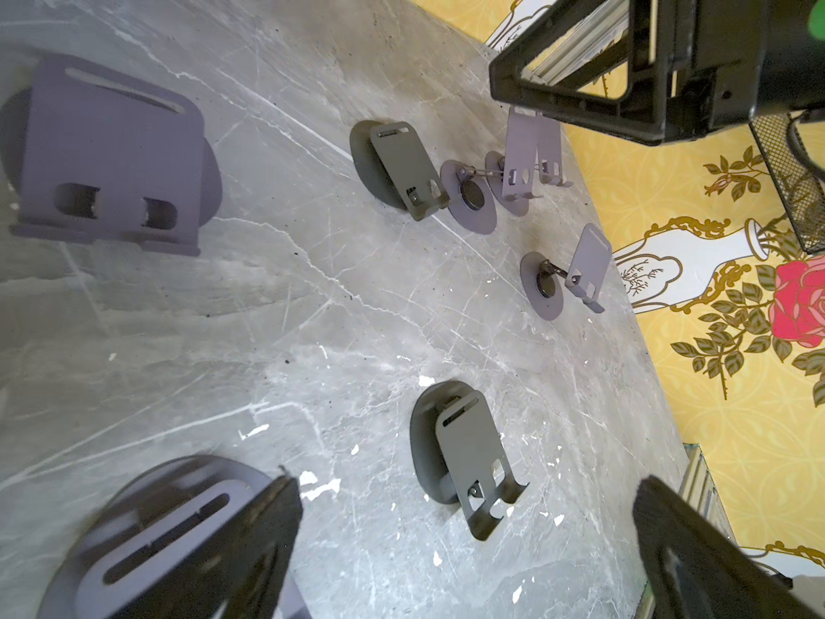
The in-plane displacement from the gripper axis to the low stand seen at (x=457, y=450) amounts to 0.3 centimetres to the left and 11.4 centimetres down.
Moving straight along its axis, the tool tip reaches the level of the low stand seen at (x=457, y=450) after 11.4 centimetres.
